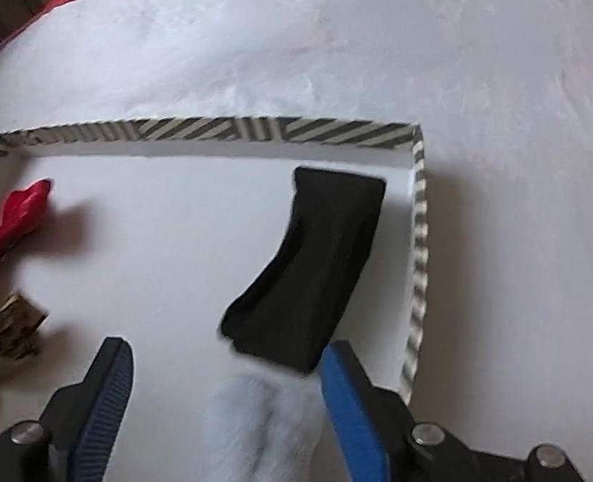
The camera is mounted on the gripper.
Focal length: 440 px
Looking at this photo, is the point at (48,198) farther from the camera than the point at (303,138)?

yes

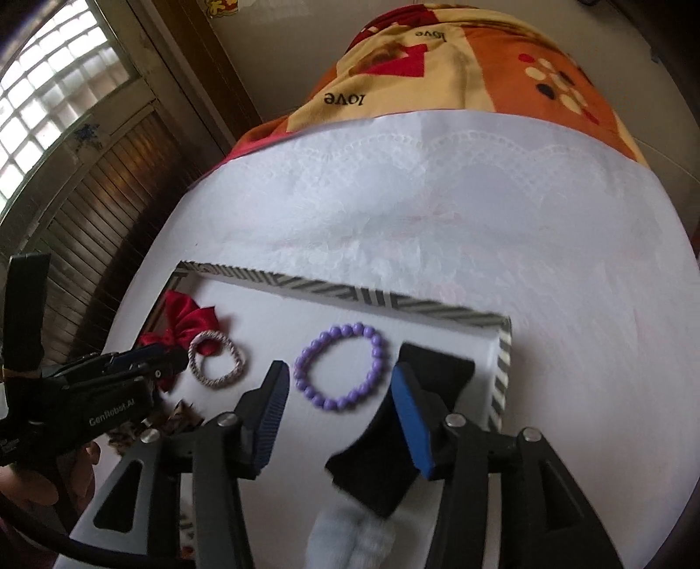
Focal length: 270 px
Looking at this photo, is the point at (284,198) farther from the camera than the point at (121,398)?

yes

